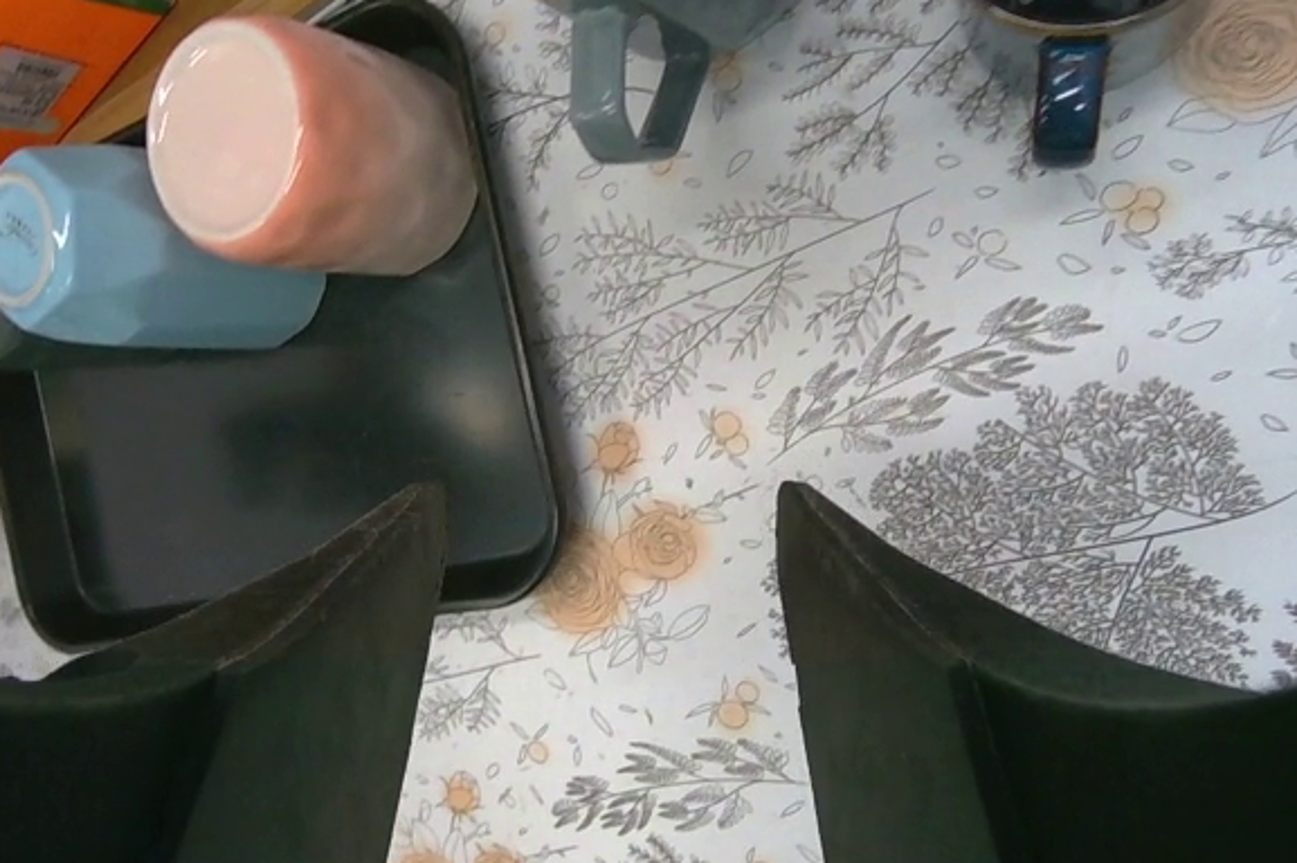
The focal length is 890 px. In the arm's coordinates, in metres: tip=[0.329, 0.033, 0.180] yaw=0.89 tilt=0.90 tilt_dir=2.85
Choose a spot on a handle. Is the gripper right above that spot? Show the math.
Handle: at (1073, 61)
Where the gripper would land: (832, 415)
Gap right in the picture ≈ 0.070 m
Gap up in the picture ≈ 0.090 m
Picture right, in the arm's axes = (cos(yaw), sin(yaw)) = (cos(0.89), sin(0.89)) = (0.629, 0.777)
Picture up, in the arm's axes = (-sin(yaw), cos(yaw)) = (-0.777, 0.629)
Move = gap right · picture right + gap up · picture up = 0.070 · (0.629, 0.777) + 0.090 · (-0.777, 0.629) = (-0.026, 0.111) m
Target = tip + move = (0.329, 0.033) + (-0.026, 0.111) = (0.303, 0.144) m
Length of the move = √((-0.026)² + 0.111²) = 0.114 m
Lined up (within 0.02 m)? 0.114 ≥ 0.02, so no
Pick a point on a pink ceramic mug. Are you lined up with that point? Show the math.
Pink ceramic mug: at (304, 149)
Where the gripper would land: (832, 415)
Gap right in the picture ≈ -0.146 m
Gap up in the picture ≈ 0.086 m
Picture right, in the arm's axes = (cos(yaw), sin(yaw)) = (cos(0.89), sin(0.89)) = (0.629, 0.777)
Picture up, in the arm's axes = (-sin(yaw), cos(yaw)) = (-0.777, 0.629)
Move = gap right · picture right + gap up · picture up = -0.146 · (0.629, 0.777) + 0.086 · (-0.777, 0.629) = (-0.159, -0.059) m
Target = tip + move = (0.329, 0.033) + (-0.159, -0.059) = (0.170, -0.026) m
Length of the move = √((-0.159)² + (-0.059)²) = 0.170 m
Lined up (within 0.02 m)? 0.170 ≥ 0.02, so no
